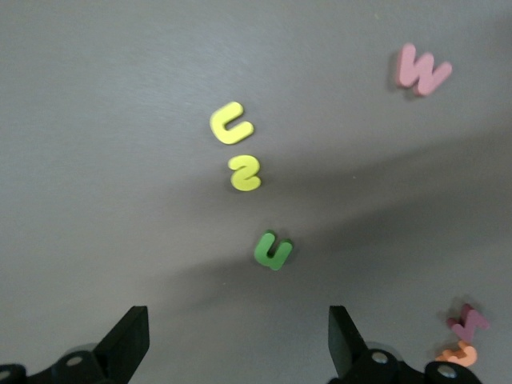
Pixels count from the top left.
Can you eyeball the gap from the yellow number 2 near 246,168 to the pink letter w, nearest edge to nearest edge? 10.4 centimeters.
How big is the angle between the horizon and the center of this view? 79 deg.
